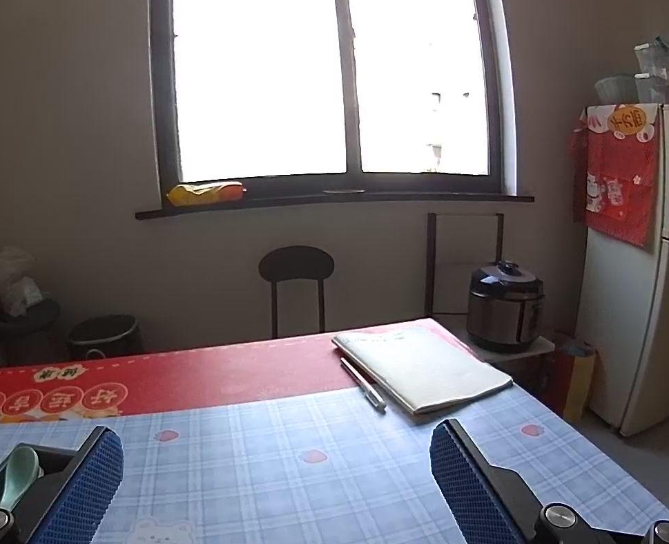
**Question:** How far does the camera sit from pixel 400,401?
1) 1.7 feet 2) 1.0 feet
**Answer:** 1) 1.7 feet

**Question:** Quick one: depth of pixel 251,75?
1) 21.3 feet 2) 10.1 feet 3) 45.2 feet 4) 4.7 feet
**Answer:** 4) 4.7 feet

**Question:** For this image, determine the depth of pixel 226,15.
1) 6.7 feet 2) 4.5 feet
**Answer:** 2) 4.5 feet

